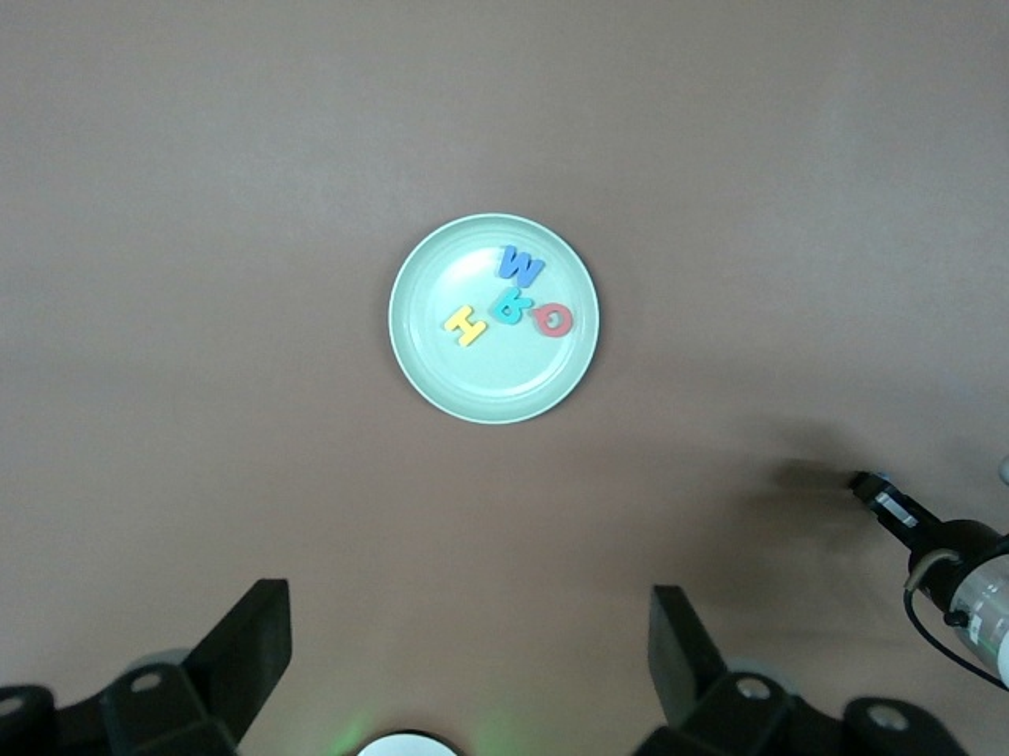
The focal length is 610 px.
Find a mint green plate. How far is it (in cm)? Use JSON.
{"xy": [513, 374], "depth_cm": 60.6}
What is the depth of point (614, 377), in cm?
60.8
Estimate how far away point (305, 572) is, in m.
0.669
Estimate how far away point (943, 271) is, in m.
0.573
